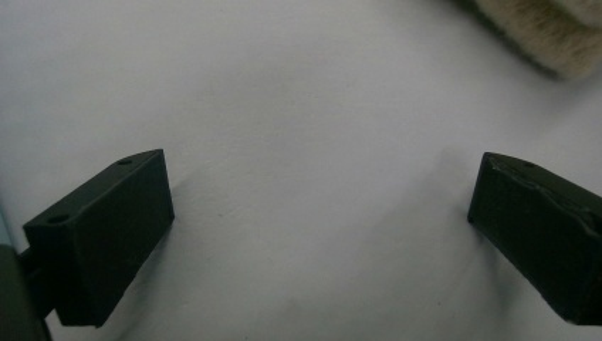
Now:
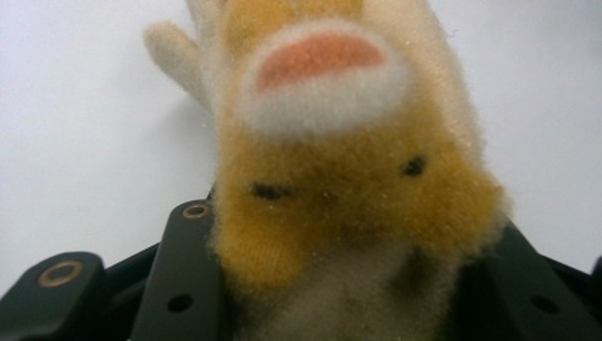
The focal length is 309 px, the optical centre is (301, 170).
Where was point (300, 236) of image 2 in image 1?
out of view
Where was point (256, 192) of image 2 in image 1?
out of view
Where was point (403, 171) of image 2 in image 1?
out of view
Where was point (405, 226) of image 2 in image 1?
out of view
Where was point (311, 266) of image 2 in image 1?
out of view
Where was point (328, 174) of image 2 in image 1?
out of view
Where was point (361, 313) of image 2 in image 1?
out of view
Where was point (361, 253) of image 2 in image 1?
out of view
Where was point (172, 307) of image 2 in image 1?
on the gripper
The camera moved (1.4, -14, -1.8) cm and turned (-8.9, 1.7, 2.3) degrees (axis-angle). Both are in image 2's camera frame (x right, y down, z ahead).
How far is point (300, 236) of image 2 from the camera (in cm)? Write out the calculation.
Same point in image 1: out of view, so can't triangulate
Estimated depth ≈ 6.0 cm
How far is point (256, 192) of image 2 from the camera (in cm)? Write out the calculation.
Same point in image 1: out of view, so can't triangulate
Estimated depth ≈ 5.8 cm
